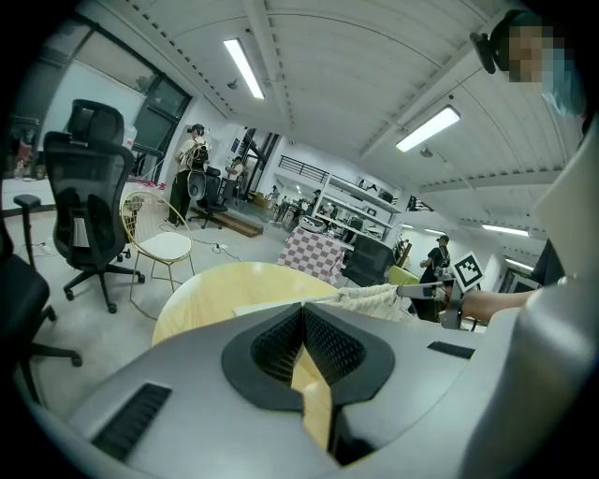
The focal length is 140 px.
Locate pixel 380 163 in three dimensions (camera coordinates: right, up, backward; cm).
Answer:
(210.1, 189.4, -317.7)

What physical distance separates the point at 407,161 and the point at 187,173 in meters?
4.304

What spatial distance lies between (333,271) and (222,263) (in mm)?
1384

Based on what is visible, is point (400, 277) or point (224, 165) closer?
point (400, 277)

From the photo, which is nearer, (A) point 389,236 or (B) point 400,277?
(B) point 400,277

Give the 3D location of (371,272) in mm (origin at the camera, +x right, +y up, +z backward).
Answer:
(874, -462, -1607)

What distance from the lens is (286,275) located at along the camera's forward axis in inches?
20.44

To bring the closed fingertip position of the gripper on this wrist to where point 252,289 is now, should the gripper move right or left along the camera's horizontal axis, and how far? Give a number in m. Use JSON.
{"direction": "left", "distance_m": 0.140}

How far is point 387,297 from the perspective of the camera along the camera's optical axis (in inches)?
10.93

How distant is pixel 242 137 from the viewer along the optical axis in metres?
4.292

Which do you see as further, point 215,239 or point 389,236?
point 389,236

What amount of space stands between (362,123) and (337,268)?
2670 mm

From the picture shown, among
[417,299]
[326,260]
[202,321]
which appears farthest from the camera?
[326,260]

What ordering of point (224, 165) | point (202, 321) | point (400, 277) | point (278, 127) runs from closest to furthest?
point (202, 321) → point (400, 277) → point (278, 127) → point (224, 165)

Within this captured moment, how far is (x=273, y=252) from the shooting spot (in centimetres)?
268.5

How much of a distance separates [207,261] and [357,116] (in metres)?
3.324

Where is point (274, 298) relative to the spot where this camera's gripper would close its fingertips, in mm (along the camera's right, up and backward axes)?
(-78, -121, -254)

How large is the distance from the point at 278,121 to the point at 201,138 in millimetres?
2127

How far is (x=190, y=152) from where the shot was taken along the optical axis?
1.654 m

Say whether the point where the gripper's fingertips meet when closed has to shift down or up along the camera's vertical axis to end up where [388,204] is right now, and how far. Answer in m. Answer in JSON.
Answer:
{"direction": "up", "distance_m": 0.733}

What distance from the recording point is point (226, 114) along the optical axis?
295.4 cm

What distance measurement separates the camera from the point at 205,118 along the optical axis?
2.467 meters

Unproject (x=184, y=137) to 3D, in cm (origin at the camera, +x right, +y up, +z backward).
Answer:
(-242.9, 205.8, -211.7)

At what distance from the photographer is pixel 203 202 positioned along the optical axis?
231.3cm

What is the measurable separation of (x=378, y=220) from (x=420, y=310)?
3045 millimetres

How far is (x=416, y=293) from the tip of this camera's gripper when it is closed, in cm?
29.8

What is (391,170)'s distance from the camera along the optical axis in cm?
324.1
